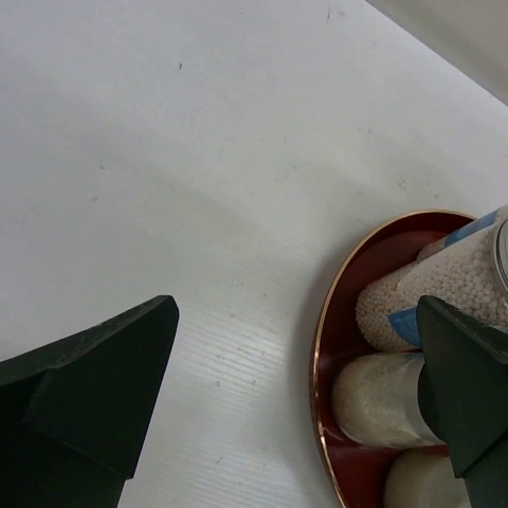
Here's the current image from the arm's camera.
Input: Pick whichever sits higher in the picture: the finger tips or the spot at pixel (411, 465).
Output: The finger tips
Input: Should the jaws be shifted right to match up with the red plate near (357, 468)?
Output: Yes
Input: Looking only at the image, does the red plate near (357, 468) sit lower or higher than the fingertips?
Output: Lower
